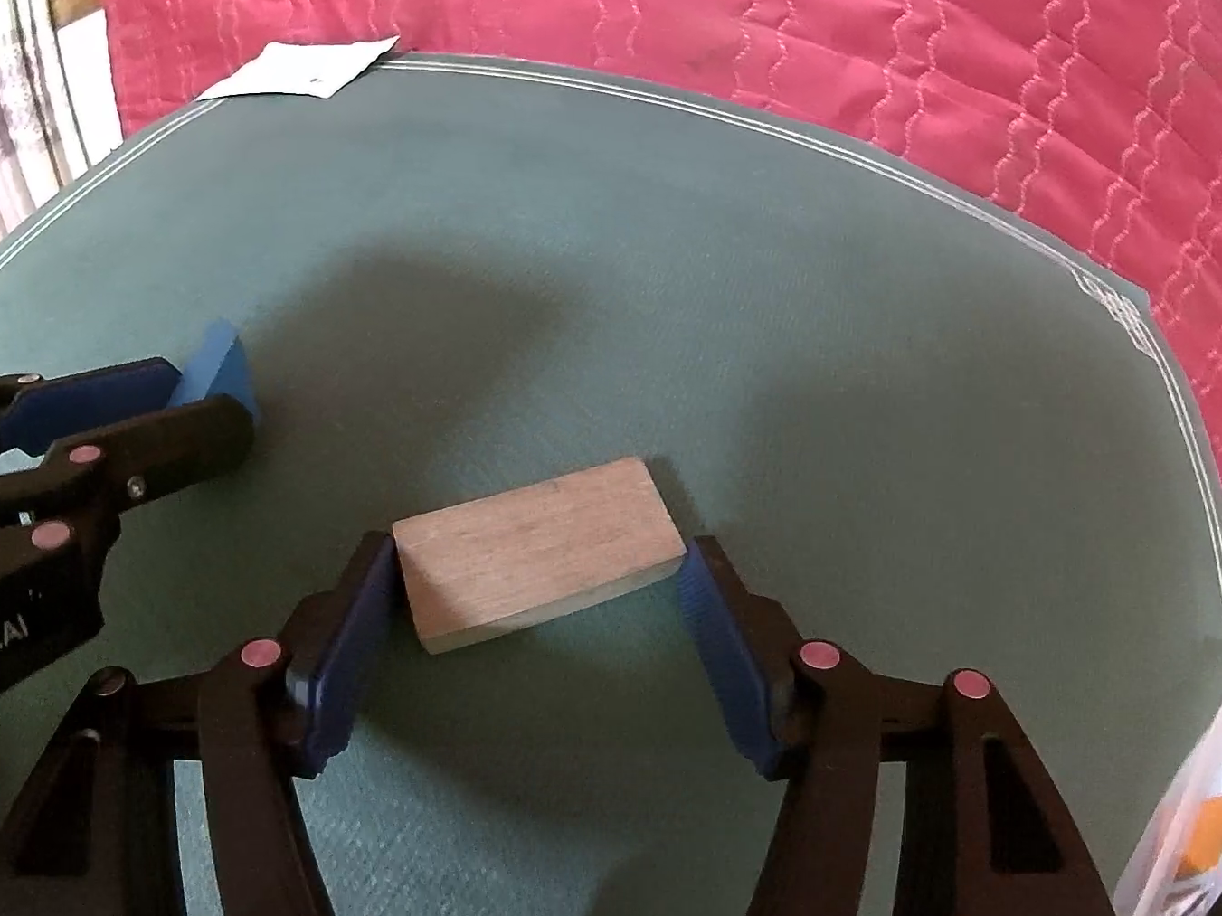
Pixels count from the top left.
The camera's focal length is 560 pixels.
Prompt: The wooden block at column 518, row 559 — how long is it? I need it in centimeters. No need to be exact. Reply in plain English.
Response: It comes to about 6 centimeters.

Prompt: the wooden block at column 518, row 559 how wide
I need it in centimeters. No need to be exact. Reply in plain English.
Response: Best guess: 3 centimeters.

Prompt: What is the distance between the camera and the wooden block at column 518, row 559? I need it in centimeters. No need to be exact. Reply in plain English.
Response: That's 11 centimeters.

